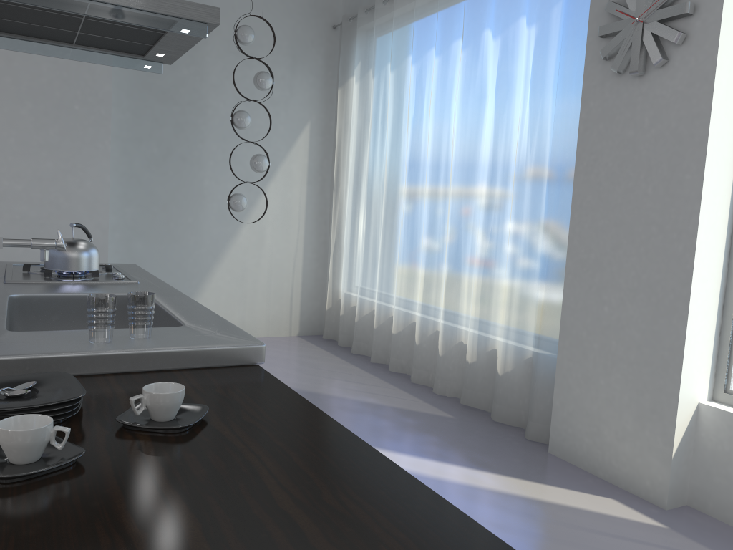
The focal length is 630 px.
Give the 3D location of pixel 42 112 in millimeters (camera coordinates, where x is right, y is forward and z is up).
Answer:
(-2231, 4372, 1122)

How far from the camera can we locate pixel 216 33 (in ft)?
18.7

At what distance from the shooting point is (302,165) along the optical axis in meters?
6.25

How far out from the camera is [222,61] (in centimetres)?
577

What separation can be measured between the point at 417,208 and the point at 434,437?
1.92 metres

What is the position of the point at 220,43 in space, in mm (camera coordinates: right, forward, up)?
(-1317, 5740, 2094)

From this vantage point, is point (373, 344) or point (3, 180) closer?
point (3, 180)

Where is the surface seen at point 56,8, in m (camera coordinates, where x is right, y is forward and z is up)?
(-1.17, 2.40, 1.01)

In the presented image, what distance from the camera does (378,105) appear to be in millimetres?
5456

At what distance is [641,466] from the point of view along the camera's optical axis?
3056 millimetres

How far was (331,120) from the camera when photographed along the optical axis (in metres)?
6.35

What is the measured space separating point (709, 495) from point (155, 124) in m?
4.91

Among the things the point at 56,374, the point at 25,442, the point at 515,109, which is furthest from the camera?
the point at 515,109

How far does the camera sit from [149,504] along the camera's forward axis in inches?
34.9

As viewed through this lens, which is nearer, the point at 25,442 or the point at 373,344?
the point at 25,442

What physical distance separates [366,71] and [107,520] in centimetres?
531

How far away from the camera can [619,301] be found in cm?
317

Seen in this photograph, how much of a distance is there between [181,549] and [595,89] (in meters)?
3.19

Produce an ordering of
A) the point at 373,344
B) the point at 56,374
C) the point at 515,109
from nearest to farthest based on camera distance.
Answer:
the point at 56,374 < the point at 515,109 < the point at 373,344

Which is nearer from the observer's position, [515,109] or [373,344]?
[515,109]

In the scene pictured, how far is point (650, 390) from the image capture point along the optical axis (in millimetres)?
3015

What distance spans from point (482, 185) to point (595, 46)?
3.88 ft

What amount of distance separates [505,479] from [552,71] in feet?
7.61
